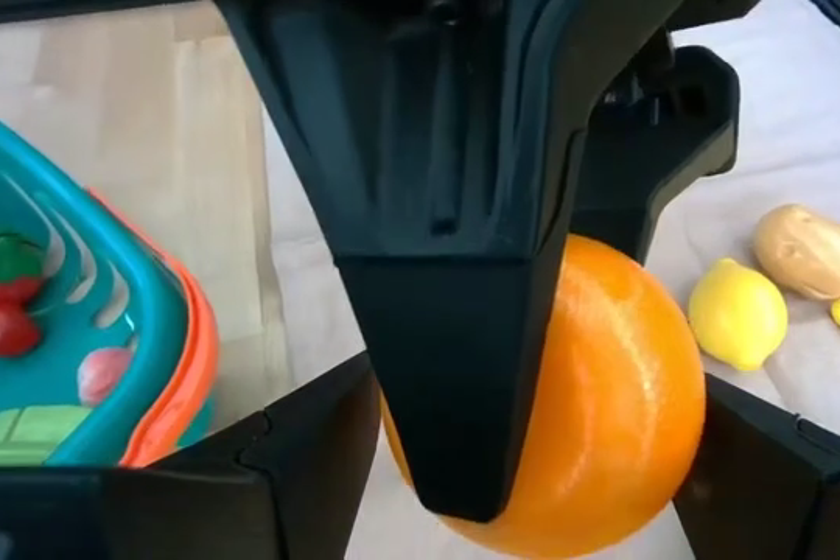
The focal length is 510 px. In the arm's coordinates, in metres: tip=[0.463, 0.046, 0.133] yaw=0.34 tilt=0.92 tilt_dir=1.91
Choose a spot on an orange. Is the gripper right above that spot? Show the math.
Orange: pixel (616, 417)
Going straight down, the gripper lands at: (514, 373)
Gap right in the picture ≈ 0.010 m
Gap up in the picture ≈ -0.022 m
Picture right, in the arm's axes = (cos(yaw), sin(yaw)) = (cos(0.34), sin(0.34)) = (0.943, 0.333)
Picture up, in the arm's axes = (-sin(yaw), cos(yaw)) = (-0.333, 0.943)
Move = gap right · picture right + gap up · picture up = 0.010 · (0.943, 0.333) + (-0.022) · (-0.333, 0.943) = (0.017, -0.017) m
New position = tip + move = (0.463, 0.046) + (0.017, -0.017) = (0.480, 0.029) m
Distance to move = √(0.017² + (-0.017)²) = 0.024 m
Lined up (within 0.02 m)? 0.024 ≥ 0.02, so no
